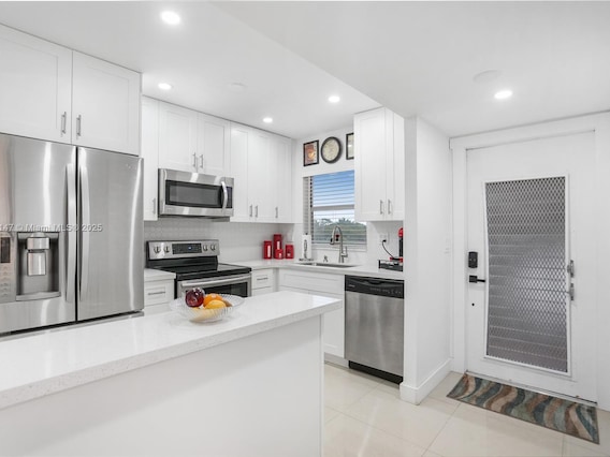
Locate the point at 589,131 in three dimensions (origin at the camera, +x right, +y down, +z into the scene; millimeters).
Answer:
(2216, -758, 2707)

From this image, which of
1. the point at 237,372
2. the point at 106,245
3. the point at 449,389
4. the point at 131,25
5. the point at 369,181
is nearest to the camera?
the point at 237,372

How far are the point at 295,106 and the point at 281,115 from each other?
0.98 feet

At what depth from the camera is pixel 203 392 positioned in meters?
1.21

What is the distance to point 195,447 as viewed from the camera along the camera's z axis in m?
1.18

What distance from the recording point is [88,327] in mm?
1186

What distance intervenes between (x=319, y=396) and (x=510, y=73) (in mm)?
2092

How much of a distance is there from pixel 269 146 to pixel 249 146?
1.00 feet

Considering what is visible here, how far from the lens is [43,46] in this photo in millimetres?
2221

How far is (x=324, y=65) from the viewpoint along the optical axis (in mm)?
1980

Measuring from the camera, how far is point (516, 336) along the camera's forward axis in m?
3.03

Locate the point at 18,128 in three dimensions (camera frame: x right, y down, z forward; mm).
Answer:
(-1743, -613, 2150)

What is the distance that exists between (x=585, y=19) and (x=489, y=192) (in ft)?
5.88

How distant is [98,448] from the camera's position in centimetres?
96

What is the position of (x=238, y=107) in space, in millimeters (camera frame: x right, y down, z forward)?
(-639, -1172, 3399)

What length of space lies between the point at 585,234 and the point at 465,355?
1455 millimetres

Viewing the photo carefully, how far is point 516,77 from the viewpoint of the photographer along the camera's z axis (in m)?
2.09

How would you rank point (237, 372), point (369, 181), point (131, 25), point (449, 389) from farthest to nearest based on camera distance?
1. point (369, 181)
2. point (449, 389)
3. point (131, 25)
4. point (237, 372)

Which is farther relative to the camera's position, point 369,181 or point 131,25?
point 369,181

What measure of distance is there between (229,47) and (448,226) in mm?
2402

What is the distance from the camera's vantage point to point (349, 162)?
406cm

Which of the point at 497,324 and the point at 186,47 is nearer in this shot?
the point at 186,47

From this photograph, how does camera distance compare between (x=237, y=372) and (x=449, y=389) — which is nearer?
(x=237, y=372)
